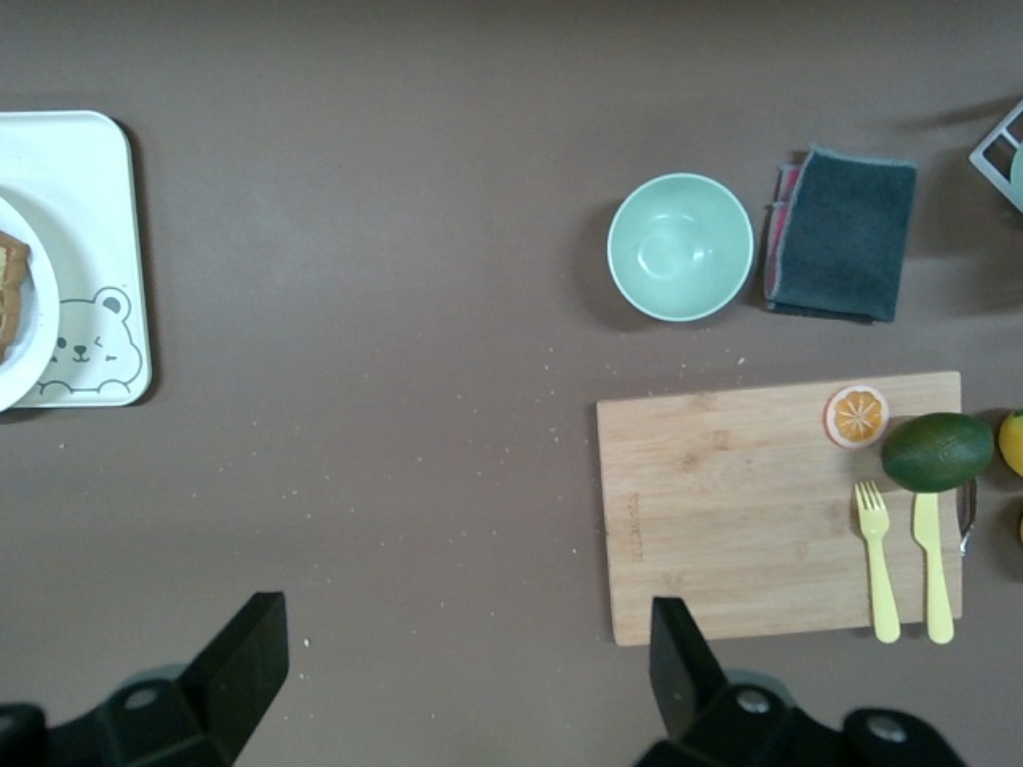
> Horizontally in the photo, is the path from the white plate at (x=26, y=358) to the slice to the right or to the left?
Right
> To put the cutting board at (x=729, y=512) where the white plate at (x=26, y=358) is, should it go right or left in the photo?
Left
> The white plate at (x=26, y=358) remains still. In the picture, must the cutting board at (x=729, y=512) travel down or up to get to it?
Up
> Do you think the slice is narrow enough for the gripper fingers if they open to 3 centimetres? (yes/no)
No
